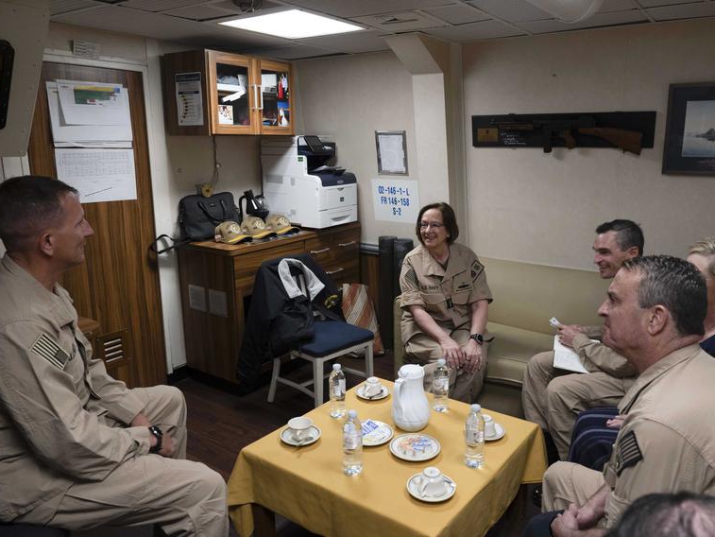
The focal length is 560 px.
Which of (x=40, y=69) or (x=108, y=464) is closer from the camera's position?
(x=108, y=464)

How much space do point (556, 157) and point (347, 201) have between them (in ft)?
5.03

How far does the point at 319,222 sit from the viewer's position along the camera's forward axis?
4.03 meters

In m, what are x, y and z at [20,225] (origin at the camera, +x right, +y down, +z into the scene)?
(-1.07, -0.14, 1.83)

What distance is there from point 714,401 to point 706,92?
2425 millimetres

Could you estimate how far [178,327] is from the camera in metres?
3.94

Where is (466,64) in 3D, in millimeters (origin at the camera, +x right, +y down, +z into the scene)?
(734, -1373, 3779)

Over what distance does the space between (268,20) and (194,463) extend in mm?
2267

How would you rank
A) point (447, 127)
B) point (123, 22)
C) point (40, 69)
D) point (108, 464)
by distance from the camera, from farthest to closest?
point (447, 127) → point (123, 22) → point (40, 69) → point (108, 464)

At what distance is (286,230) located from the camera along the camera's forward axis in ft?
13.0

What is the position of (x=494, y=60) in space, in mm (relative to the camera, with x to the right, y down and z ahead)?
(898, -1358, 3662)

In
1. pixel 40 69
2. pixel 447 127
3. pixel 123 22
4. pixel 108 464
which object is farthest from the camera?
pixel 447 127

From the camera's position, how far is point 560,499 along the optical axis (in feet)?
6.01

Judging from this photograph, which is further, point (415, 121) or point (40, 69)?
point (415, 121)

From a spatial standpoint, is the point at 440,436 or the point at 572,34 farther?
the point at 572,34

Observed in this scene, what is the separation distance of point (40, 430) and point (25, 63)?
1662mm

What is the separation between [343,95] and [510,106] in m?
1.32

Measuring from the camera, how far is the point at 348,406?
2318mm

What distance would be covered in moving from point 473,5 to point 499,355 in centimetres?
181

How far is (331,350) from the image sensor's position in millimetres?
3229

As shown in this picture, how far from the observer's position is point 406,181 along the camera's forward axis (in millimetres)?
4167

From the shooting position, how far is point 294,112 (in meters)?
4.11

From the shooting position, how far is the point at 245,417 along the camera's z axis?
3398 mm
